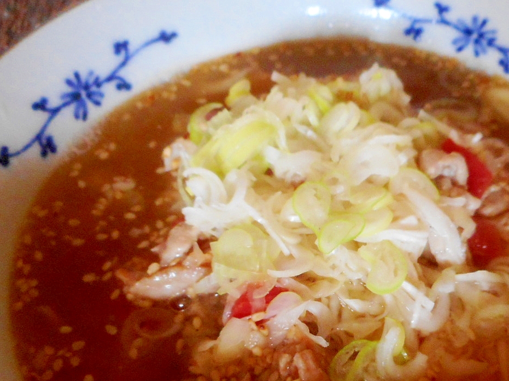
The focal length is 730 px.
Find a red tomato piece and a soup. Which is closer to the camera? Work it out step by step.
Red tomato piece: pixel (473, 167), depth ≈ 19.1 cm
Soup: pixel (339, 309), depth ≈ 16.9 cm
Depths: 16.9 < 19.1
Closer to the camera: soup
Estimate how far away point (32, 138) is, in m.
0.19
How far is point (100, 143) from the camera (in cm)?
20.0
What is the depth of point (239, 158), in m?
0.18
